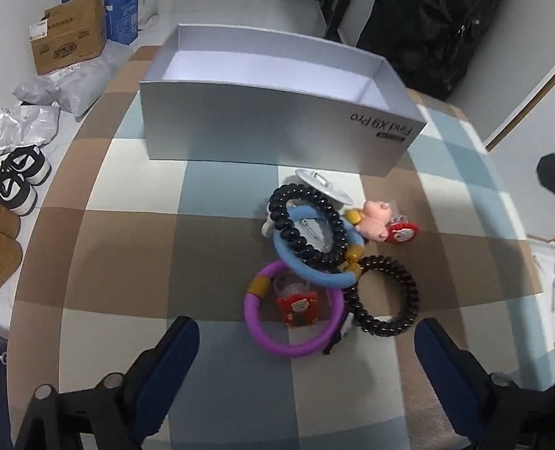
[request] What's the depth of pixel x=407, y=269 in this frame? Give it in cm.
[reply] 17.5
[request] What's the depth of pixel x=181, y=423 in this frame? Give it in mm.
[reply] 106
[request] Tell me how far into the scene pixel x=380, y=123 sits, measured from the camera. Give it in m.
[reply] 0.167
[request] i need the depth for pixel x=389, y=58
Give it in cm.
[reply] 45.5
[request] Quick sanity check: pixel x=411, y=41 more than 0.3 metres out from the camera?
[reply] yes
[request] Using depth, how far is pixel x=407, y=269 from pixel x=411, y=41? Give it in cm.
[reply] 45.7
